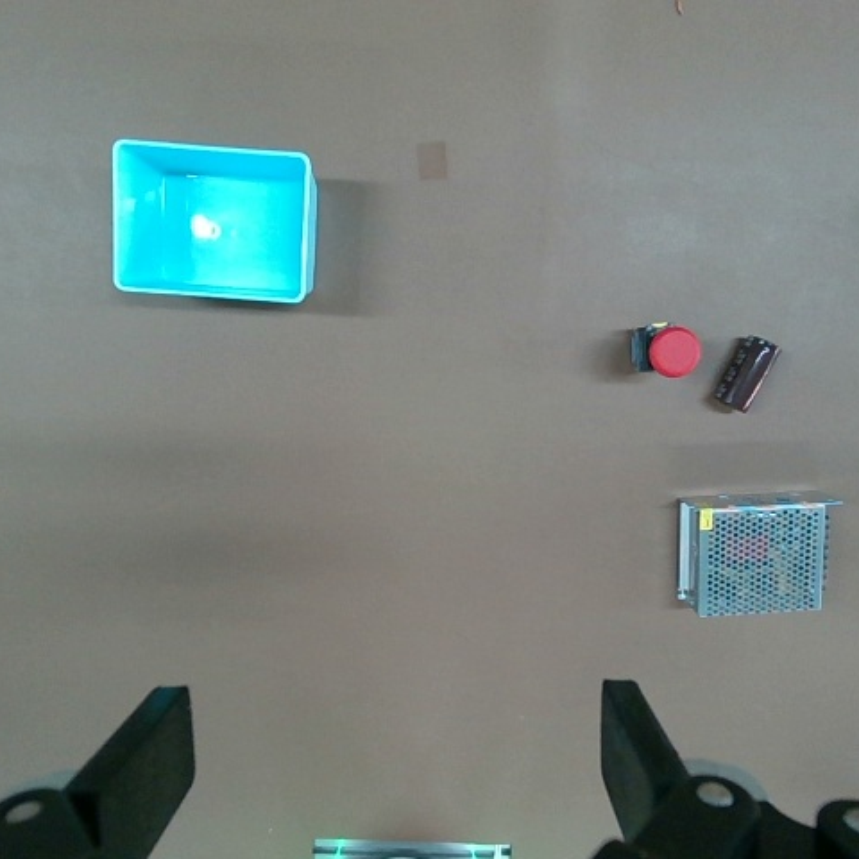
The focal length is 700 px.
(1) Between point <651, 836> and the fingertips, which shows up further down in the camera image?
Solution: In the camera image, point <651, 836> appears further down.
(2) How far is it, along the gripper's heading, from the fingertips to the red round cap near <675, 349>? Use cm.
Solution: 36.9 centimetres in the pointing direction.
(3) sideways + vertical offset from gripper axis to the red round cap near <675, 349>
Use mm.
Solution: The gripper should go 185 millimetres right and 96 millimetres up.
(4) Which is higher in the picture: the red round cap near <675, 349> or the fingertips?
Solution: The red round cap near <675, 349> is higher in the picture.
